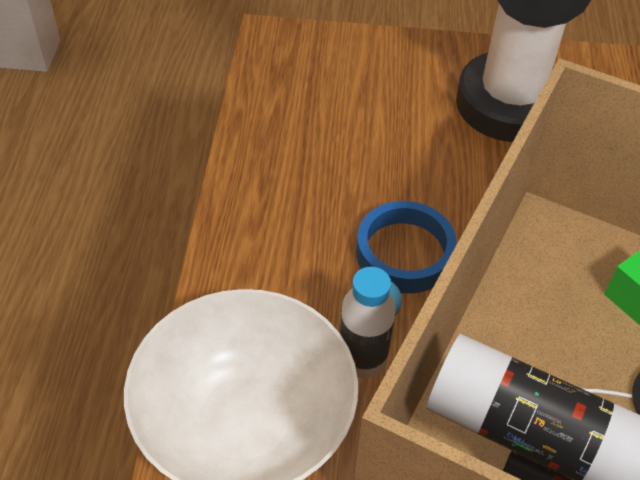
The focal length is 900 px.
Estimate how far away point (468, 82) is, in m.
0.977
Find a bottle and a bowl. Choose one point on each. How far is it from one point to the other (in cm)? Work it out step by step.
Bottle: pixel (368, 320), depth ≈ 72.1 cm
Bowl: pixel (241, 389), depth ≈ 77.4 cm
Gap across the image ≈ 12.4 cm
Depth gap = 77.4 - 72.1 = 5.3 cm
Distance = √(gap across the image² + depth gap²) = √(12.4² + 5.3²) = 13.5 cm
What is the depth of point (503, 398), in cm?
61.0
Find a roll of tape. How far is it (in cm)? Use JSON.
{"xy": [415, 218], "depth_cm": 88.8}
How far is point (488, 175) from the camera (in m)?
0.940
